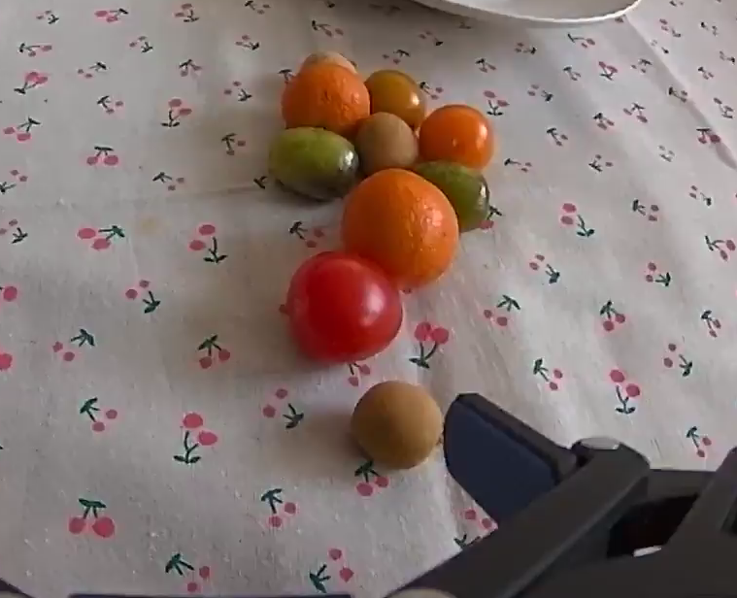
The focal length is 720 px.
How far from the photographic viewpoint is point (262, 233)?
0.278 metres

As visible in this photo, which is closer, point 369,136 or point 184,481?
point 184,481

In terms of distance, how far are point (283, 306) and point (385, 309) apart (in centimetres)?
4.0

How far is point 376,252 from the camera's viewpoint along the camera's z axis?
9.88 inches

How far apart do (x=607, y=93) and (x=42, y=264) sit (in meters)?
0.296

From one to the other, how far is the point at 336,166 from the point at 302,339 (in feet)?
0.257

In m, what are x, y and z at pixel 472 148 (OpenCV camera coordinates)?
(0.044, -0.061, 0.293)

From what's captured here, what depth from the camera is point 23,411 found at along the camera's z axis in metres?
0.218

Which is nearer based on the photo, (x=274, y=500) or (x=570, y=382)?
(x=274, y=500)

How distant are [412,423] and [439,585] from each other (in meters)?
0.152

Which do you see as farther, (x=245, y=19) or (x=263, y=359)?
(x=245, y=19)

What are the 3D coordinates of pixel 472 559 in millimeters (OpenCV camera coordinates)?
(12, 28, 75)

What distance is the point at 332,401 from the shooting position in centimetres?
24.0

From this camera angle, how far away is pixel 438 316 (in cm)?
26.6

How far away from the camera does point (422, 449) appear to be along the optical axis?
0.734ft

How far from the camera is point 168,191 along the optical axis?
0.284 meters

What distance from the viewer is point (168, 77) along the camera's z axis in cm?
32.8
